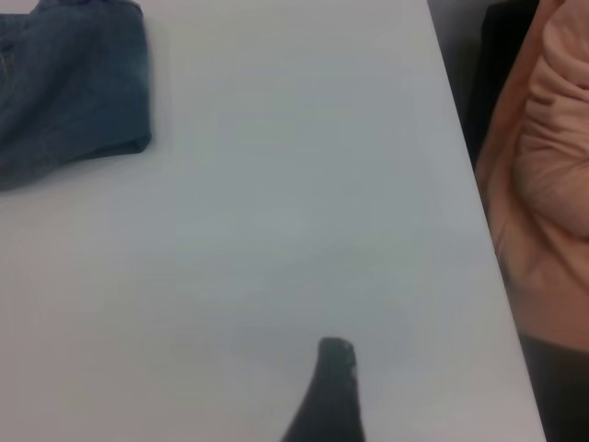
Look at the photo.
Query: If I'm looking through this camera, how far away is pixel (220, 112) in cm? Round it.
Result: 57
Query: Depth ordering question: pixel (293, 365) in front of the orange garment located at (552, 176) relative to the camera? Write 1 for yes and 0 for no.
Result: 1
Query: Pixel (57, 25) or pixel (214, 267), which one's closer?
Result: pixel (214, 267)
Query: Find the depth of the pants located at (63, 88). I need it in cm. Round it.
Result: 53
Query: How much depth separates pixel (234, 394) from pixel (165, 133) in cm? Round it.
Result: 14
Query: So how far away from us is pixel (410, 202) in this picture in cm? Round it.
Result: 51
